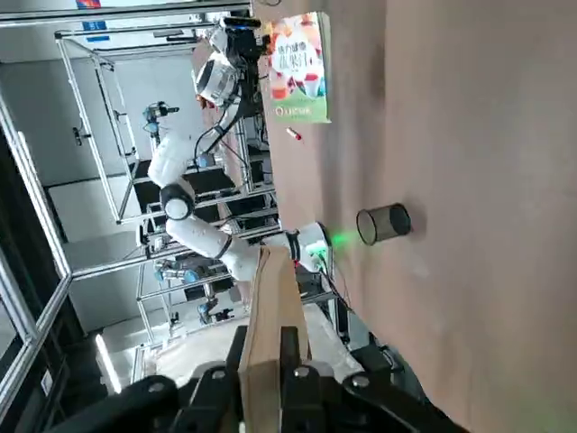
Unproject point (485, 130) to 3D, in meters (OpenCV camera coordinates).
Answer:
(0.320, -0.143, 0.566)

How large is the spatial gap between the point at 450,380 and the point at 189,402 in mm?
875

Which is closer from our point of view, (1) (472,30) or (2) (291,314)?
(2) (291,314)

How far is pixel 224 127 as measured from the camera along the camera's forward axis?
0.848 m

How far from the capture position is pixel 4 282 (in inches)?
47.90

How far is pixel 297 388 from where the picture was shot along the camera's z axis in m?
0.100

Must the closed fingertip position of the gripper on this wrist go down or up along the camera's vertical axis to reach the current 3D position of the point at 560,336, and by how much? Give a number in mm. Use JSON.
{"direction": "down", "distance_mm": 122}

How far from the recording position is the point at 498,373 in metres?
0.655

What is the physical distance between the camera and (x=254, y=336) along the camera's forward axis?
5.33 inches

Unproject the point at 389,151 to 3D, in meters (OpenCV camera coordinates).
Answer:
(0.239, -0.161, 0.840)

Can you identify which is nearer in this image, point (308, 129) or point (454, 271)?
point (454, 271)

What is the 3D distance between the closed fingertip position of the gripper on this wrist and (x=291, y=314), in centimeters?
1.5

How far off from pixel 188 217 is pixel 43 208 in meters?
0.978

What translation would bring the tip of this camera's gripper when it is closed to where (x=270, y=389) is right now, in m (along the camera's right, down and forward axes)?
(0.002, 0.003, -0.038)

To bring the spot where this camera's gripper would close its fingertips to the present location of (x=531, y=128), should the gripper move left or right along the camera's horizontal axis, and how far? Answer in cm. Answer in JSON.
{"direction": "right", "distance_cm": 35.3}

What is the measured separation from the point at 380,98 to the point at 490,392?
66.9 centimetres

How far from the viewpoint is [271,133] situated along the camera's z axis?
1818 mm

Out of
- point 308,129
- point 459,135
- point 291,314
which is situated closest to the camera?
point 291,314

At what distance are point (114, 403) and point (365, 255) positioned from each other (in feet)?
3.392

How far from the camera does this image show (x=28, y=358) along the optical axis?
1.236m

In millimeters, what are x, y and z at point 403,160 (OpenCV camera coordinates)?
(259, -132, 793)

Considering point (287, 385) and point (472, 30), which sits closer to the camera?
point (287, 385)

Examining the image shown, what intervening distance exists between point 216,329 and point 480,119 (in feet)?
6.592

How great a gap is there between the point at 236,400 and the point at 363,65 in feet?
2.918

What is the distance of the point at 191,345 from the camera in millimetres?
2115

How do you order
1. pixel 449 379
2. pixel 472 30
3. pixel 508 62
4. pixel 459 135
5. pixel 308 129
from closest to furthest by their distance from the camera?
pixel 508 62 → pixel 472 30 → pixel 459 135 → pixel 449 379 → pixel 308 129

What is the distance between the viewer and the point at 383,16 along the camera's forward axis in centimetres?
74.7
